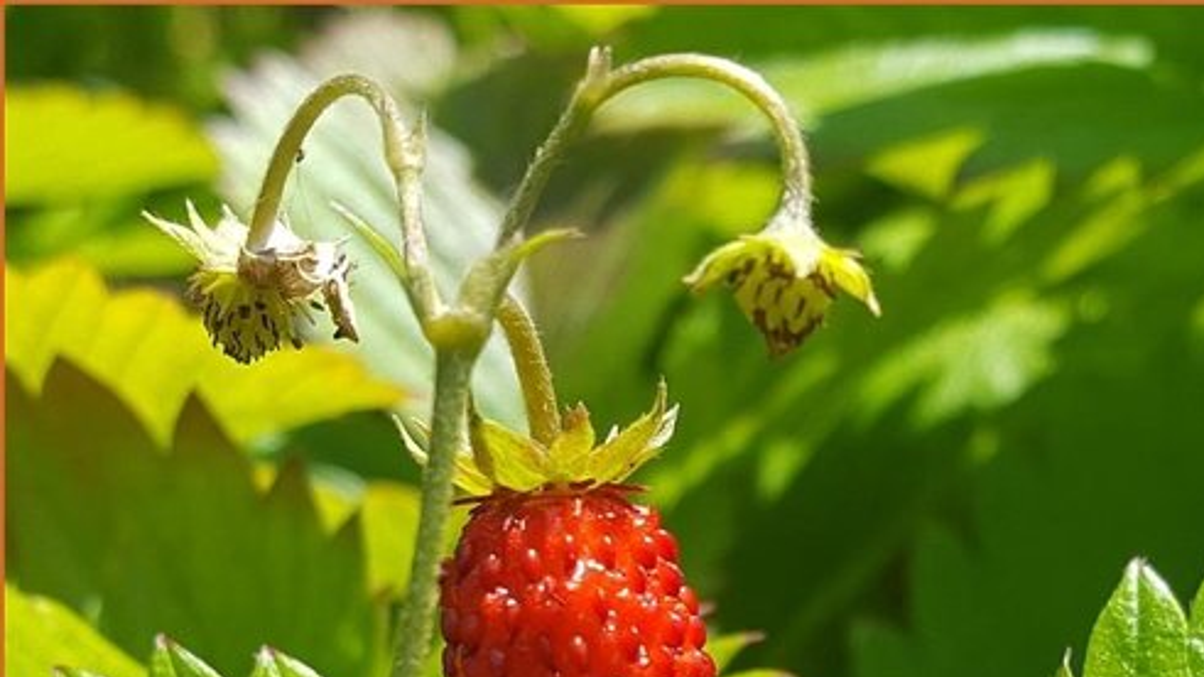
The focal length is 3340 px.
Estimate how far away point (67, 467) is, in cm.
21.9
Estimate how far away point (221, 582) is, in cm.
20.8
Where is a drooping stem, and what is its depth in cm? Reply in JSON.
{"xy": [594, 99], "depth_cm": 13.6}
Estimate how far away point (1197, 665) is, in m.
0.169
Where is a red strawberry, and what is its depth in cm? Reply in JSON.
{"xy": [577, 663], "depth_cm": 14.7}
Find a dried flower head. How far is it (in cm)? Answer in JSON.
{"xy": [261, 285], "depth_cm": 14.0}
